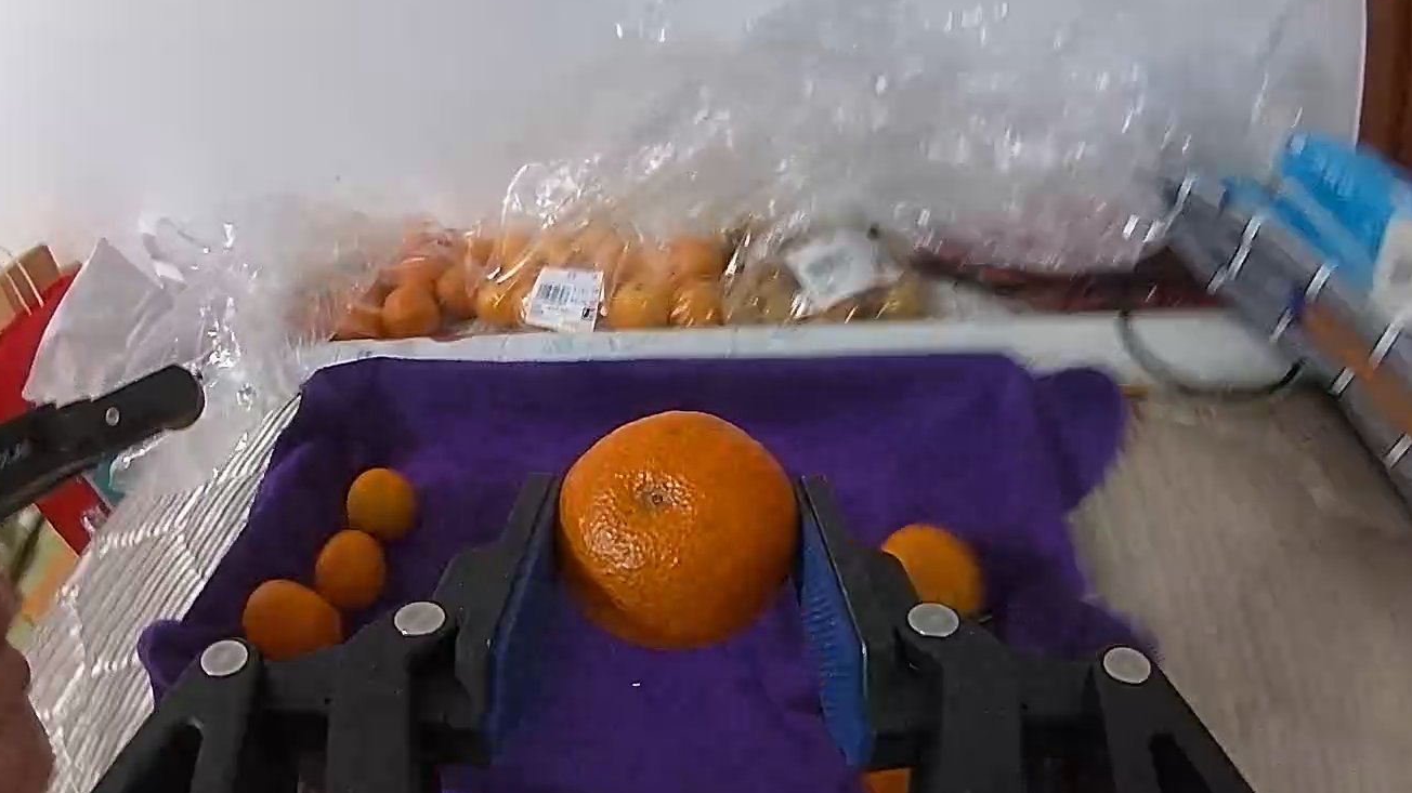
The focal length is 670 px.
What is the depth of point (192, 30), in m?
0.431
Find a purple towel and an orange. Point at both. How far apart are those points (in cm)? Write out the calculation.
Purple towel: pixel (690, 777), depth ~ 16.9 cm
Orange: pixel (677, 513), depth ~ 9.9 cm
Gap across the image ~ 10.9 cm
Depth gap = 16.9 - 9.9 = 7.0 cm
Straight-line distance = sqrt(gap across the image**2 + depth gap**2) = sqrt(10.9**2 + 7.0**2) = 13.0 cm
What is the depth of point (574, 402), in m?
0.313
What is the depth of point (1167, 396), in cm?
25.6
